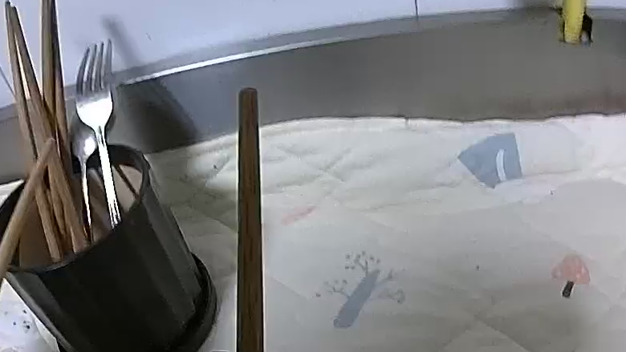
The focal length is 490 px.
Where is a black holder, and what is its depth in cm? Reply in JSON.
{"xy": [128, 306], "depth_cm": 25.3}
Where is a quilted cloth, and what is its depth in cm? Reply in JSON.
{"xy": [556, 313], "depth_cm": 24.6}
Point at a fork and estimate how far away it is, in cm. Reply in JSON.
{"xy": [92, 100], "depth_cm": 28.3}
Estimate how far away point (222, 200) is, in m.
0.382
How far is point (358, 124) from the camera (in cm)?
34.3
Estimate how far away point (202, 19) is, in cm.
32.9
